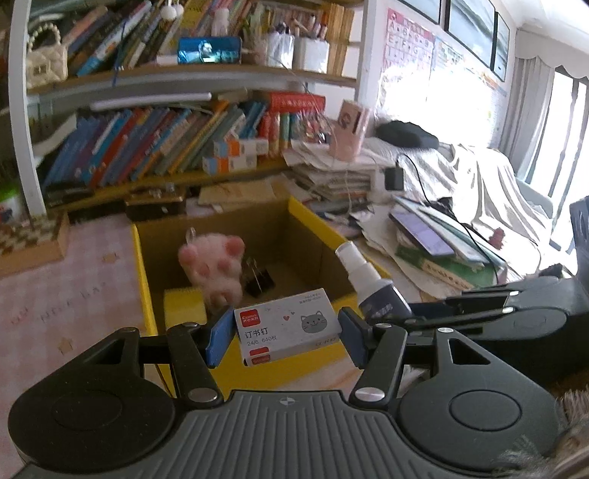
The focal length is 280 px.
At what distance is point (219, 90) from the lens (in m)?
0.738

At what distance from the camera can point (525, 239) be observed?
1.541 meters

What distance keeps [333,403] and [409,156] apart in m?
1.384

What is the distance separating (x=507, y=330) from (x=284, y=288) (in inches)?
13.43

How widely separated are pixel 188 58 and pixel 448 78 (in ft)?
5.719

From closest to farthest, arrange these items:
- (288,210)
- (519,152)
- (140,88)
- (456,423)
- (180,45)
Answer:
(456,423) < (288,210) < (180,45) < (140,88) < (519,152)

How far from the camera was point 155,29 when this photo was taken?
47.8cm

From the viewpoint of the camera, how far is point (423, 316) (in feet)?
0.630

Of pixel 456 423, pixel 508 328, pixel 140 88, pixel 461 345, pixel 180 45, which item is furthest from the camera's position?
pixel 140 88

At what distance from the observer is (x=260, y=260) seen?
453 millimetres

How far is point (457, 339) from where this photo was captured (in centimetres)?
8.1

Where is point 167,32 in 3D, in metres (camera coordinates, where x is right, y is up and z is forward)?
(-0.298, 0.501, 0.498)

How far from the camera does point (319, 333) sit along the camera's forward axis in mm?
132

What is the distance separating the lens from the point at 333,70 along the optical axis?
0.784m

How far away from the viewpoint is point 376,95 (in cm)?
124.3

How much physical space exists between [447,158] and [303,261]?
4.820ft

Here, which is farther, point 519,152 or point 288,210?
point 519,152

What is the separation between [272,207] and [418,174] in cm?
107.8

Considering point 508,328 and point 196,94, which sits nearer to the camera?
point 508,328

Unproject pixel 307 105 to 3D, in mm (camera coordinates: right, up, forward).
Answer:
(45, 431, 846)

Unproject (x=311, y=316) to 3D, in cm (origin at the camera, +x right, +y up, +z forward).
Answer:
(0.9, -3.9, 14.0)

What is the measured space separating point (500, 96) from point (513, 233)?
1.771m

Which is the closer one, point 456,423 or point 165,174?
point 456,423
